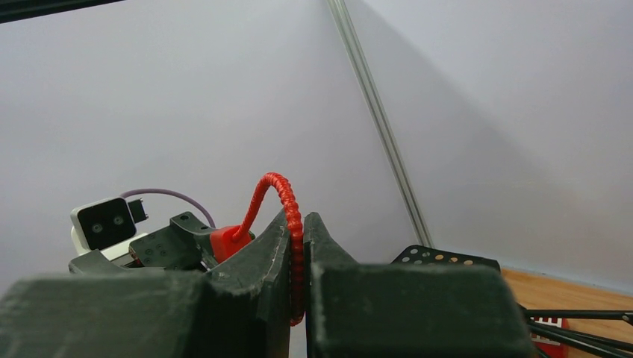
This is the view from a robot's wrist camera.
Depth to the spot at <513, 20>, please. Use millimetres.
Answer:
I'd say 598 mm.
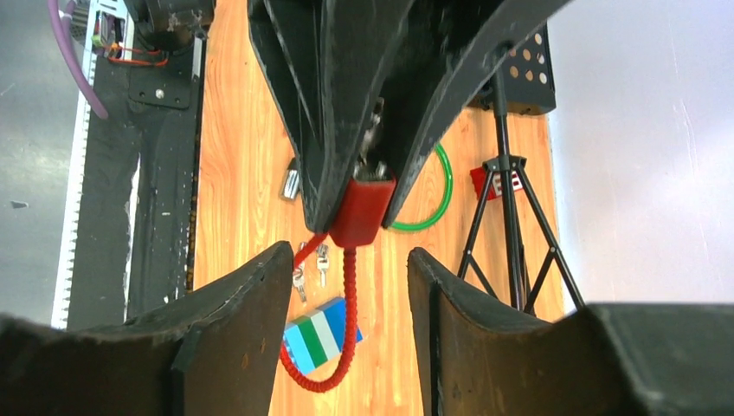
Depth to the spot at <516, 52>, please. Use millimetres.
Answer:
I'd say 734 mm.
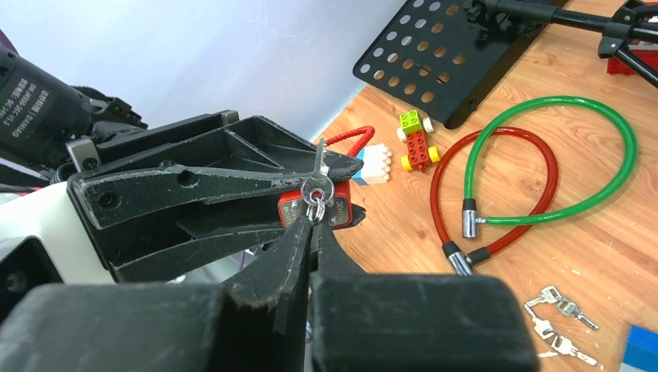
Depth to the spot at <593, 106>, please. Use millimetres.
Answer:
I'd say 456 mm.
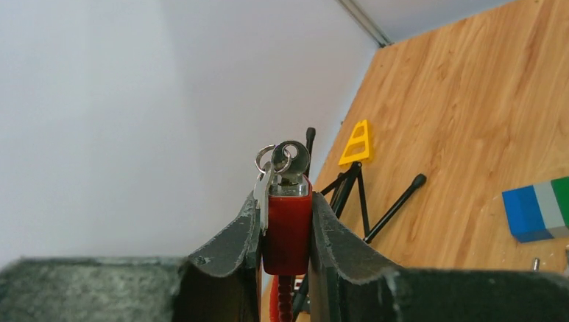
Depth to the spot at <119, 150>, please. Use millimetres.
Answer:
I'd say 655 mm.
